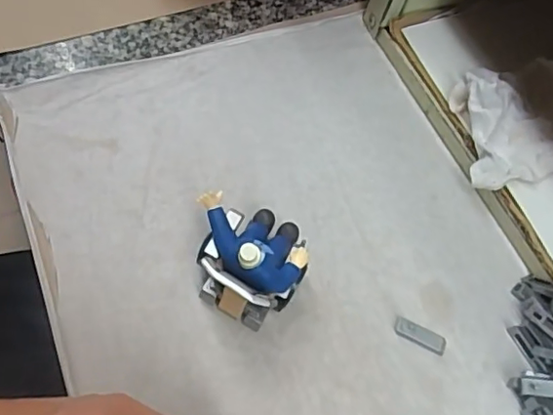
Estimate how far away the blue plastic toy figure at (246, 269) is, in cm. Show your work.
Endpoints: (257, 211), (257, 330)
Actual size ≈ 5.3 cm
Size in pixels = 330 - 211 = 119 px
Focal length ≈ 550 px
Distance from the camera = focal length · actual size / size in pixels = 550 · 5.3 / 119 = 24.5 cm
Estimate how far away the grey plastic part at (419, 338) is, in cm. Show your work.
Endpoints: (394, 323), (445, 348)
Actual size ≈ 2.8 cm
Size in pixels = √((445 - 394)² + (348 - 323)²) = 57 px
Distance from the camera = focal length · actual size / size in pixels = 550 · 2.8 / 57 = 27.0 cm
